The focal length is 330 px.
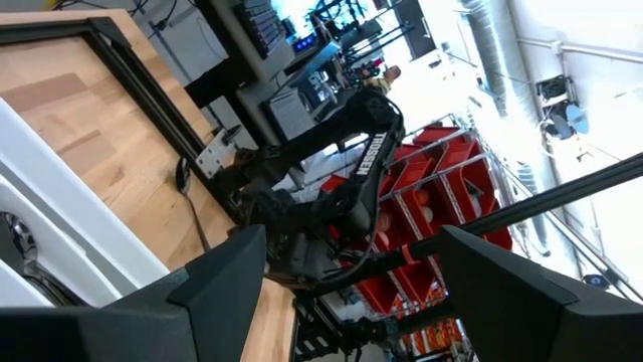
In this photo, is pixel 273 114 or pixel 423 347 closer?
pixel 273 114

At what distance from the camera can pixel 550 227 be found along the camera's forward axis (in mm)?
4436

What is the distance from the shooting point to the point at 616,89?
310.7 centimetres

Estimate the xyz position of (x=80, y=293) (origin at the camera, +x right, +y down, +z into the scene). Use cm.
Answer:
(-28.5, 12.7, 37.6)

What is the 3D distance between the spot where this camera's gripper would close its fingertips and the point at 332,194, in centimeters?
38.6

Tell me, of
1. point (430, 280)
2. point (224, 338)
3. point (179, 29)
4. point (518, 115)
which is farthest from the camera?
point (518, 115)

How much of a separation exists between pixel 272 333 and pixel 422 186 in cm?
211.0

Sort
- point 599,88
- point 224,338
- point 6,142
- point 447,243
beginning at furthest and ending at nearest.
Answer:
point 599,88 > point 6,142 > point 447,243 > point 224,338

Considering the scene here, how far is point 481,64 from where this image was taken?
14.824 feet

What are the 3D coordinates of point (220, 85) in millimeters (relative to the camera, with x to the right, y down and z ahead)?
(-311, -294, 974)

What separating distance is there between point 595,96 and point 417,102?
207.4 centimetres

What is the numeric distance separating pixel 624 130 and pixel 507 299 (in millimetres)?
4288

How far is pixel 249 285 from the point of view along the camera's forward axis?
0.291 feet

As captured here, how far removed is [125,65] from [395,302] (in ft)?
10.014

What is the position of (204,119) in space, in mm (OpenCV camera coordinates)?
(-297, -161, 804)

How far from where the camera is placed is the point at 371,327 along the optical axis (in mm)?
950

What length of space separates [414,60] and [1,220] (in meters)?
4.981

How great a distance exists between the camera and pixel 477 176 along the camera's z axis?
100.11 inches

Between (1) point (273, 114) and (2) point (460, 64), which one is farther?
(2) point (460, 64)

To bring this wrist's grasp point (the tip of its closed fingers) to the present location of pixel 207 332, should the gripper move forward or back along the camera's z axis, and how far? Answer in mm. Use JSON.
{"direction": "back", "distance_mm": 45}

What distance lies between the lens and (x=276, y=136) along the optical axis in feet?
3.447

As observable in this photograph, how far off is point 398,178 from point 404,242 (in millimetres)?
541

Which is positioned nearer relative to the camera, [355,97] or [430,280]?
[355,97]

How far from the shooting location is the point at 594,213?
4027mm

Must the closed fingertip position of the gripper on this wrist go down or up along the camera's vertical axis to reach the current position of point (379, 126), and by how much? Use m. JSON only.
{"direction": "up", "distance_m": 0.121}

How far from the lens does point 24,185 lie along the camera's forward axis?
1.201 ft

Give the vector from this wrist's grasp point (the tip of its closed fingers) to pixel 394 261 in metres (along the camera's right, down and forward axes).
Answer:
(0.162, 0.171, 0.688)
